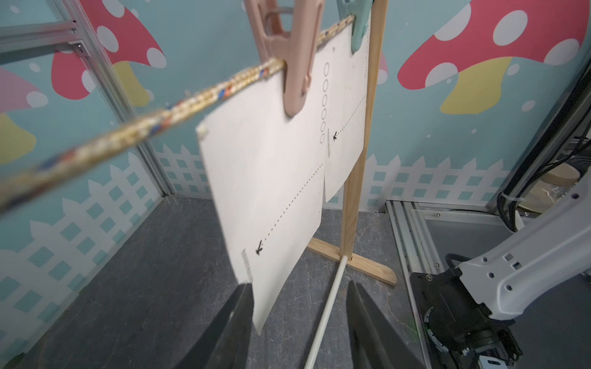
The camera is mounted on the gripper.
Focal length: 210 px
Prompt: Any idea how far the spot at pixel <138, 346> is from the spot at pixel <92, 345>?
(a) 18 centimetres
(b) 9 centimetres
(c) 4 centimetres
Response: (b)

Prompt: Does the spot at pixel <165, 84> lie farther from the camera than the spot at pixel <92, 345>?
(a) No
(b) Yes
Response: (b)

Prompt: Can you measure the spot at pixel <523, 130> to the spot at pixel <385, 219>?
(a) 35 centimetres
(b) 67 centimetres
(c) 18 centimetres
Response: (a)

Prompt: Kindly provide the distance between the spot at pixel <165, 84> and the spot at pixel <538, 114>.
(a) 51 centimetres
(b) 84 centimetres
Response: (b)

